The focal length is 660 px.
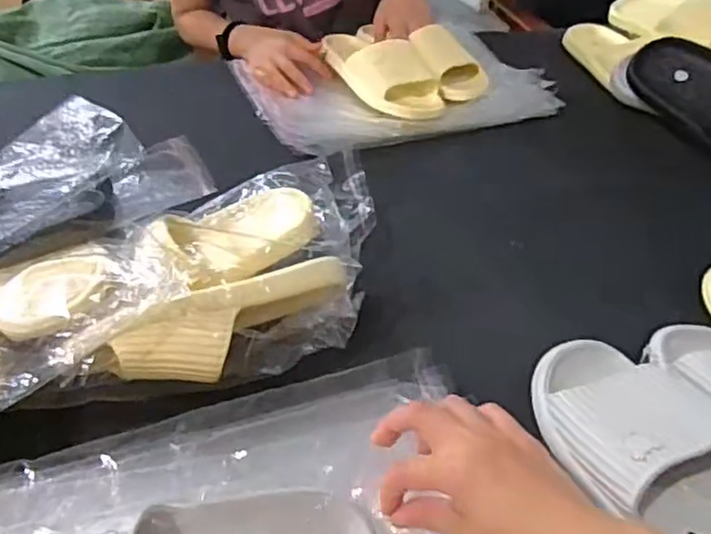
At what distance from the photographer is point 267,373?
0.542 m

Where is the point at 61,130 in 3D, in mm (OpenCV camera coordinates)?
(-298, -138, 618)

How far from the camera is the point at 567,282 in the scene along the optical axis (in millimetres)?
722

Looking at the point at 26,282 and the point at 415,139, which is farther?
the point at 415,139

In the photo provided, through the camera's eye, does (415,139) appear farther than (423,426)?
Yes

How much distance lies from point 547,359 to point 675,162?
37.4 cm

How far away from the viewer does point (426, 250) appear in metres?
0.744

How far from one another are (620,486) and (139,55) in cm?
102.7

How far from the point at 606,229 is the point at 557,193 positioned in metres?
0.070

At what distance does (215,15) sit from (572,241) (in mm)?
736

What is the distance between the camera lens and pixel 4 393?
42.4 centimetres

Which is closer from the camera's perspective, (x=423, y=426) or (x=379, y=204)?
(x=423, y=426)

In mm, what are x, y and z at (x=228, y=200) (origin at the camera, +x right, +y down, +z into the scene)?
(-128, -66, 641)

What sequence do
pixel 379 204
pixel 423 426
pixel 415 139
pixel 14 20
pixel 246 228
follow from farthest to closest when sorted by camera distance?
pixel 14 20 → pixel 415 139 → pixel 379 204 → pixel 246 228 → pixel 423 426

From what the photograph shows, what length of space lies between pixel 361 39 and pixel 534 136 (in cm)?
32.5

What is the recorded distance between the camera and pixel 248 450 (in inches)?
18.33

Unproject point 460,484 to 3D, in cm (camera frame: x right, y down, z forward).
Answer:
(5.4, 11.9, 39.1)

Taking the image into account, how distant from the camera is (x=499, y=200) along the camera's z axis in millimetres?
817

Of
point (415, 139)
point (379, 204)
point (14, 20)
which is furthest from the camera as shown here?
point (14, 20)

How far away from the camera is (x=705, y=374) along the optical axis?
1.949ft

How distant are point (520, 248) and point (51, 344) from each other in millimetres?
509

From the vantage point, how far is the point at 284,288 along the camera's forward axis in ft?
1.772

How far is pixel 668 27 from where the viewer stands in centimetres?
106.0
